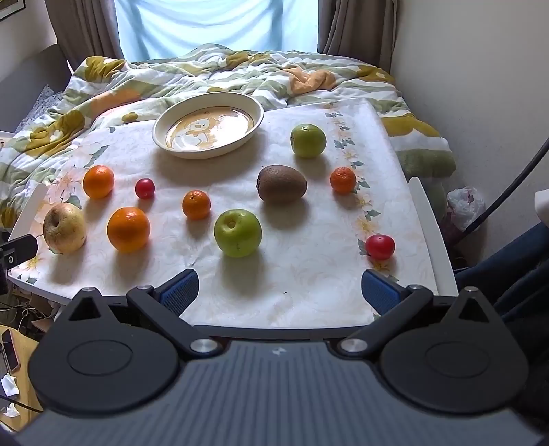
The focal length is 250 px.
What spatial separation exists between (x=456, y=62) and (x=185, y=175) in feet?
3.261

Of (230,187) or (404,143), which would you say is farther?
(404,143)

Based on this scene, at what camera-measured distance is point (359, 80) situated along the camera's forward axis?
978 millimetres

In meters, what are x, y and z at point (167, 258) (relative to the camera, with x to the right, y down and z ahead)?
(-0.132, 0.057, 0.286)

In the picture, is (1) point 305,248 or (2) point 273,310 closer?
(2) point 273,310

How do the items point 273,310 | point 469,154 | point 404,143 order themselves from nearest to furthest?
point 273,310 → point 404,143 → point 469,154

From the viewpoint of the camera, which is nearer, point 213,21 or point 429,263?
point 429,263

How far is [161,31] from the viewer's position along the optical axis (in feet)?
4.055

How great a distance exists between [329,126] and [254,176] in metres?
0.184

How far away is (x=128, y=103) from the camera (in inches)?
34.45

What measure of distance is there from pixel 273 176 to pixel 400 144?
0.442m

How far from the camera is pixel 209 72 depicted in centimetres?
105.4

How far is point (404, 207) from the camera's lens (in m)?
0.320

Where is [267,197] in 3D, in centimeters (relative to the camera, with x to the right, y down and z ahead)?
(-1.3, -1.6, 32.1)

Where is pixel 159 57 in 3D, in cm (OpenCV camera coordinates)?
(-80.0, -104.1, 137.8)

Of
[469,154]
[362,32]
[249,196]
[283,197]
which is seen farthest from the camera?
[362,32]

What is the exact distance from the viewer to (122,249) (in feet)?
0.874

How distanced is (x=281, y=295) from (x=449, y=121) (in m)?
0.961

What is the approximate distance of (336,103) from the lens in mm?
500

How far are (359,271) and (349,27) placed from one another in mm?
1444

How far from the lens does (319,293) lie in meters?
0.261

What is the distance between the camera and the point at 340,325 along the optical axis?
23.3 centimetres

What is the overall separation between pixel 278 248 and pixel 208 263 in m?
0.082
